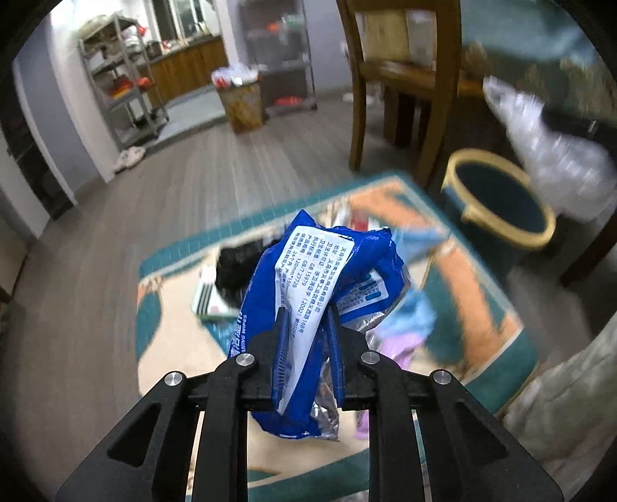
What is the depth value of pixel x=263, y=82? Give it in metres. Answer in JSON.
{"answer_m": 1.121}
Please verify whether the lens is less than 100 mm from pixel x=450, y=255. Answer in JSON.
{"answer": false}
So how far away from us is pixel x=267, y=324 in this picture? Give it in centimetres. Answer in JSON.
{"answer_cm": 12.7}
